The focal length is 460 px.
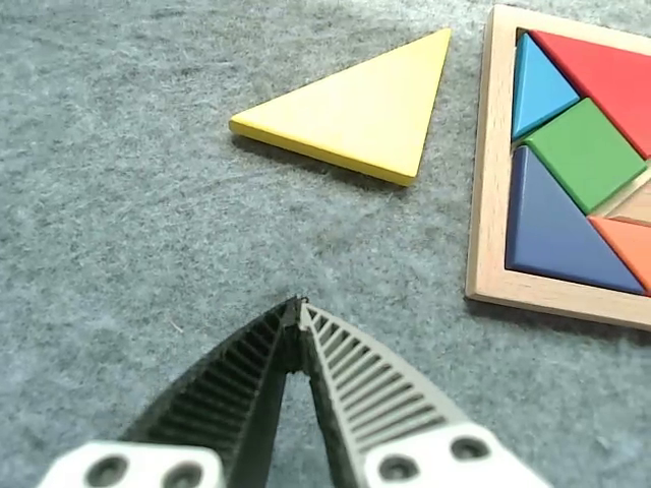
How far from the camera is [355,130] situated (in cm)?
16.2

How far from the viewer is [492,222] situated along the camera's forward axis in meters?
0.16

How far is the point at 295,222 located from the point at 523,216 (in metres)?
0.08

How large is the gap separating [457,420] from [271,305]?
0.08 meters

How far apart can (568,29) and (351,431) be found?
184mm

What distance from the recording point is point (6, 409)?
135 mm

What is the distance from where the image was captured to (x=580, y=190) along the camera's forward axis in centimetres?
16.4

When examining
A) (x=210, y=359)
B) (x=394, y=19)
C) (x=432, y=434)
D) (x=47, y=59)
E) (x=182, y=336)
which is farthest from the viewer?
(x=394, y=19)

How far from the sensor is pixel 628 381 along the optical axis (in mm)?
158

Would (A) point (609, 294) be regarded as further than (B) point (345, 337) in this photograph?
Yes

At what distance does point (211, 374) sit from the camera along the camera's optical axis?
0.10m

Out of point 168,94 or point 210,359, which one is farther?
point 168,94

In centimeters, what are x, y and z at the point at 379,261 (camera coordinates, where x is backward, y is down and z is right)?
(-16.0, 0.6, 1.9)

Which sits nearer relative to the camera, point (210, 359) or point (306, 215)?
point (210, 359)

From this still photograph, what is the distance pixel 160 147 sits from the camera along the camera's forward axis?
0.533ft

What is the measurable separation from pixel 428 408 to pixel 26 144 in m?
0.15

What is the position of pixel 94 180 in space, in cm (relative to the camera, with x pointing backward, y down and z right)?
(-15.7, -2.2, -7.9)

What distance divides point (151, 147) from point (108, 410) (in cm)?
8.7

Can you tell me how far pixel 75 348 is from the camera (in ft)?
0.47

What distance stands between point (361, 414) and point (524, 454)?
0.297ft

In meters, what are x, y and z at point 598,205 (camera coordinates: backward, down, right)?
(-0.163, -0.013, 0.097)

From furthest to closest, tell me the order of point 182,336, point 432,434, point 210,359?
1. point 182,336
2. point 210,359
3. point 432,434

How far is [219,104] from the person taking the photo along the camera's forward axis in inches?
6.68
